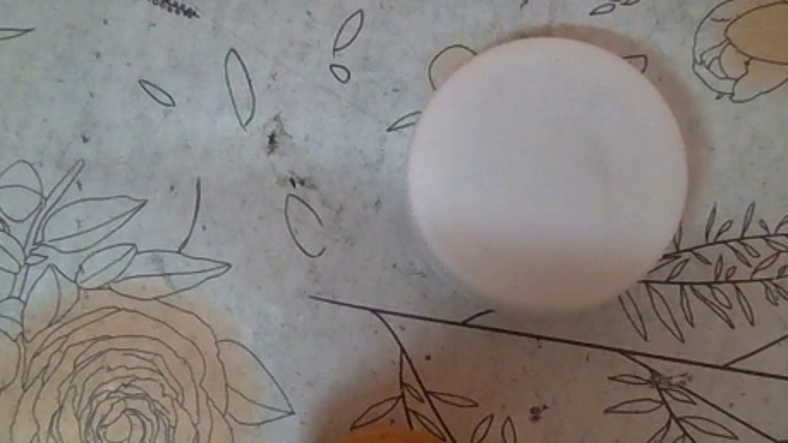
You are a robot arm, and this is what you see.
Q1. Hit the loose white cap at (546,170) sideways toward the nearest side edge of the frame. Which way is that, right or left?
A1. right

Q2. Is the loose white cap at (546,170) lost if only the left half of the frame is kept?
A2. yes

